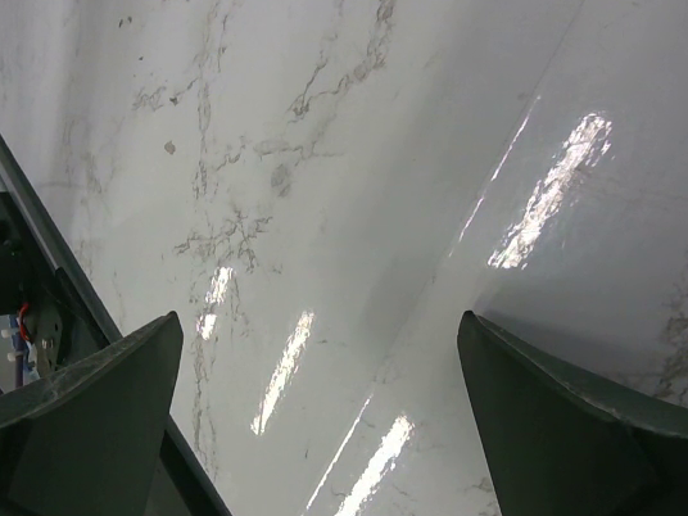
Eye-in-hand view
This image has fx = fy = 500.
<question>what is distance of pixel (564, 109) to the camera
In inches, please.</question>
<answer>5.2 inches from the camera.</answer>
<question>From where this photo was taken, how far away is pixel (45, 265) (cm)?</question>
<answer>The depth is 41.4 centimetres.</answer>
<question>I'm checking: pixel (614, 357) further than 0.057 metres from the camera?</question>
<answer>Yes.</answer>
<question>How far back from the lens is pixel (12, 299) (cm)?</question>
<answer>I'd say 41.5 centimetres.</answer>
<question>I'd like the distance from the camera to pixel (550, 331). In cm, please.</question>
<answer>It's 13.8 centimetres away.</answer>
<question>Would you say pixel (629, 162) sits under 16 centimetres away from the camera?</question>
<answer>Yes.</answer>
